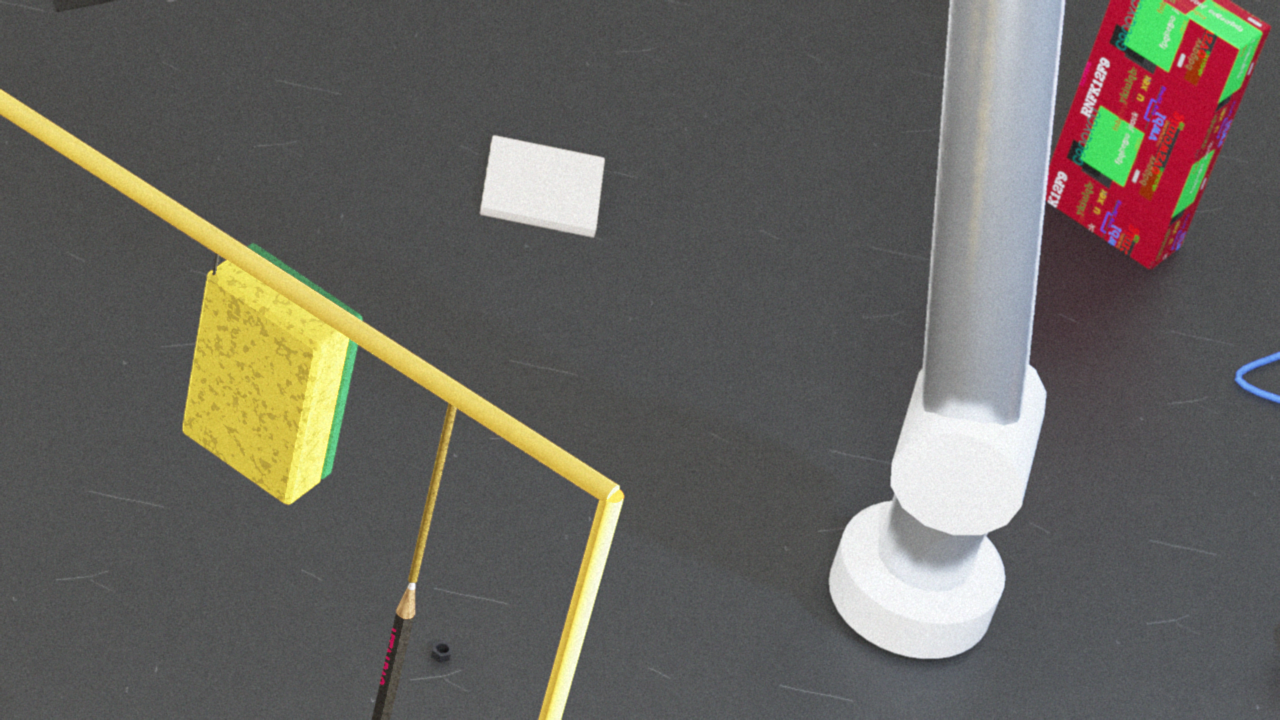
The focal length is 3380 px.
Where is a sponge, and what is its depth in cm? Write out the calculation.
Pixel: (268, 381)
Edge pixels: (192, 368), (345, 400)
Span in pixels = sqrt((345 - 192)^2 + (400 - 368)^2) = 156 px
Actual span: about 6.0 cm
Distance = focal length * actual span / span in pixels = 3380 * 6.0 / 156 = 130.0 cm
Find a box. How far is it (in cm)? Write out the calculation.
Pixel: (1152, 119)
Edge pixels: (1077, 89), (1220, 148)
Span in pixels = sqrt((1220 - 1077)^2 + (148 - 89)^2) = 155 px
Actual span: about 9.2 cm
Distance = focal length * actual span / span in pixels = 3380 * 9.2 / 155 = 200.6 cm
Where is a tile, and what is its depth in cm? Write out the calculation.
Pixel: (542, 186)
Edge pixels: (487, 175), (598, 197)
Span in pixels = sqrt((598 - 487)^2 + (197 - 175)^2) = 113 px
Actual span: about 6.6 cm
Distance = focal length * actual span / span in pixels = 3380 * 6.6 / 113 = 197.4 cm
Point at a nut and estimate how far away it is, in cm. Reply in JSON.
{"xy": [443, 647], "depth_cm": 170.8}
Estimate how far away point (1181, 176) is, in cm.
200.7
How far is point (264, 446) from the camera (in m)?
1.283
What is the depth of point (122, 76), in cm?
199.1
